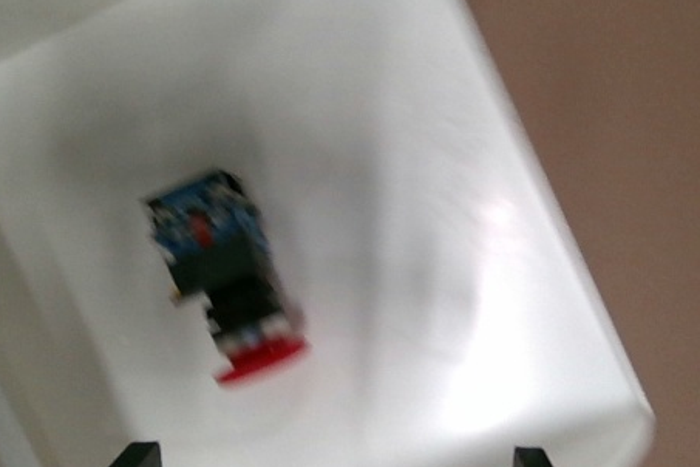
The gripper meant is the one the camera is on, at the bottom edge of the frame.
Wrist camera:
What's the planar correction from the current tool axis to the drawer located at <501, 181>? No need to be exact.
6 cm to the right, then 8 cm up
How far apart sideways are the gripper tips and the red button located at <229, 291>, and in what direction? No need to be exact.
5 cm to the left
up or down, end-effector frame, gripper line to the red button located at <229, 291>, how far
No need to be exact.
3 cm up
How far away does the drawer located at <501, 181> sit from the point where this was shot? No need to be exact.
~25 cm
